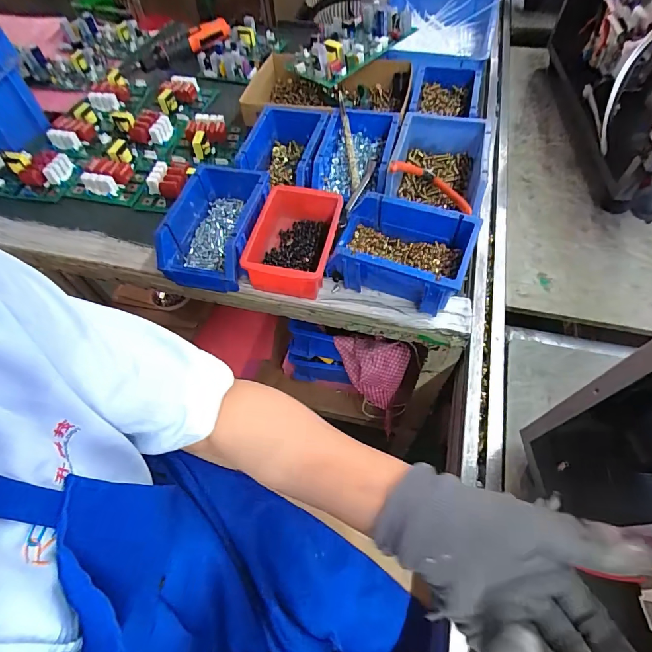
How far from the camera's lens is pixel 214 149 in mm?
647

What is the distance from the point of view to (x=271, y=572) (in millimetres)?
403

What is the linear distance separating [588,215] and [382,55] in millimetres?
425

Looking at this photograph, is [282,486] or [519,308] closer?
[282,486]

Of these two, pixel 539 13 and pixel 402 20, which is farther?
pixel 539 13

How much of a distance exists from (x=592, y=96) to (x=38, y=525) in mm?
876

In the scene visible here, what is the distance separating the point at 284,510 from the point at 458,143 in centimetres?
55.1

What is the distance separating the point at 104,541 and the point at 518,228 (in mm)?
599

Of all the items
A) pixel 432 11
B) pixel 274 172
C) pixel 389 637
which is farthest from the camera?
pixel 432 11

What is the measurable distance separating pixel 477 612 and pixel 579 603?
0.062m

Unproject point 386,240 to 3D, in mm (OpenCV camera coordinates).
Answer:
(78, -111, 489)

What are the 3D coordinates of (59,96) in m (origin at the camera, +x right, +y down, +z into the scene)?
(-0.557, -0.479, 0.790)

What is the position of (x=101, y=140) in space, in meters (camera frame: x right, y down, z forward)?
(-0.398, -0.329, 0.669)

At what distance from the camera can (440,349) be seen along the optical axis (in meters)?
0.469

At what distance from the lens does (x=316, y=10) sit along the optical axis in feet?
3.487

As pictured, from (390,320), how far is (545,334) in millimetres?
205

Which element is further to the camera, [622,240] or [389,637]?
[622,240]

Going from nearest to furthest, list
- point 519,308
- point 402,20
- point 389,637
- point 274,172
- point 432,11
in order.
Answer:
point 389,637
point 519,308
point 274,172
point 402,20
point 432,11

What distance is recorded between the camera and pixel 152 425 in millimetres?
286

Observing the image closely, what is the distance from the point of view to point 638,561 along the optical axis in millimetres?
204

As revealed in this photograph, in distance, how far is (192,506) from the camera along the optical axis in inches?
15.96

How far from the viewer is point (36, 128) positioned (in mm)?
725

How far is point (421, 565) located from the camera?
232 mm
